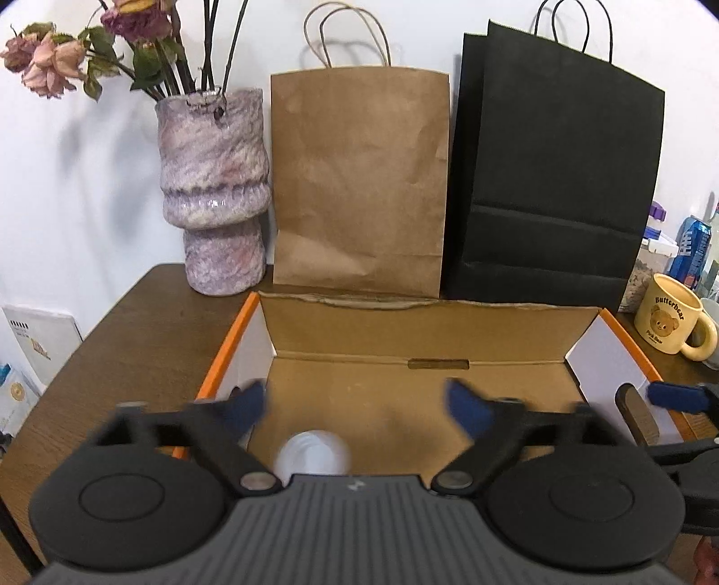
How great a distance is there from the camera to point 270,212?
16.44 inches

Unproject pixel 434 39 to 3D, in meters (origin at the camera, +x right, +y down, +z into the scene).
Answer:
(0.093, -0.319, 0.311)

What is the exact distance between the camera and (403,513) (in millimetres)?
51

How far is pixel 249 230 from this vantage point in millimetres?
378

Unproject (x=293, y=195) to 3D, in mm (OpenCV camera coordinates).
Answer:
(-76, -124, 378)

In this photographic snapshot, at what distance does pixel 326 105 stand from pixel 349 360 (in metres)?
0.27

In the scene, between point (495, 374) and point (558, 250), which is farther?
point (558, 250)

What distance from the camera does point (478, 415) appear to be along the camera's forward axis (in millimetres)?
105

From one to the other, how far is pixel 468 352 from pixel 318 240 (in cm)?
21.6

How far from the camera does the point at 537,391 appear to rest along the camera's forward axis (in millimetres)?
270

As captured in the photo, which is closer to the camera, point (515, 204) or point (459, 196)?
point (515, 204)

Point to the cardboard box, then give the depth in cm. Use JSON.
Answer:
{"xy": [405, 333], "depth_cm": 28.5}

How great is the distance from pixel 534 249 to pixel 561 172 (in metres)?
0.09

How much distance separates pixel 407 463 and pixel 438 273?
0.24m

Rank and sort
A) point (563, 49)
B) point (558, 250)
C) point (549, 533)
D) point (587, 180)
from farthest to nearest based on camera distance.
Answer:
1. point (558, 250)
2. point (587, 180)
3. point (563, 49)
4. point (549, 533)

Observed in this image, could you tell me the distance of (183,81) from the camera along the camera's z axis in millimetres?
247

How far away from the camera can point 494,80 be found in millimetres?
251

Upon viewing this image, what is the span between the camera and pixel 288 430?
0.23m
